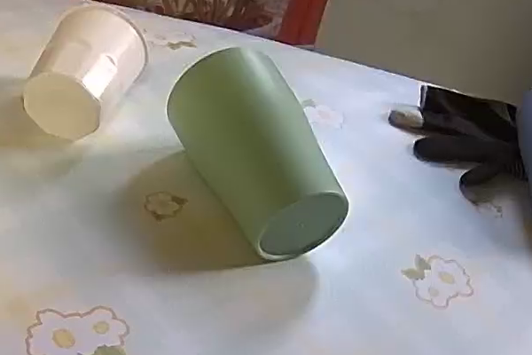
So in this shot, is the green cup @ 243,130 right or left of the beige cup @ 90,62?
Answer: right
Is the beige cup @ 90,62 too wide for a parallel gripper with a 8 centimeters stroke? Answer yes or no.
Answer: no
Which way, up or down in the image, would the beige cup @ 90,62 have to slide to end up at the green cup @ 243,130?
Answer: down
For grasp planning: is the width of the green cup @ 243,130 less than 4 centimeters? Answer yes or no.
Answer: no
